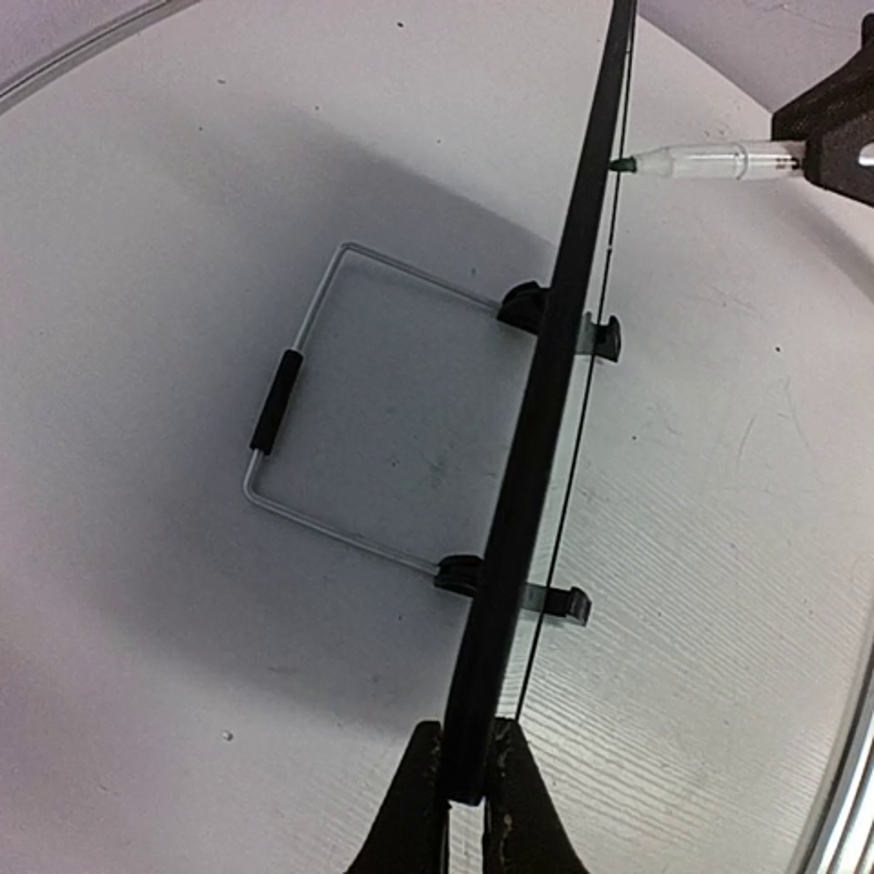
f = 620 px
Prompt: How much should the claw move across and up or down to aim at the marker seen at (762, 159)? Roughly is fine.
Response: 70 mm right and 90 mm up should do it.

Prompt: How far must the jaws travel forward to reach the level of the marker seen at (762, 159)? Roughly is fine.
Response: That'd be 85 mm.

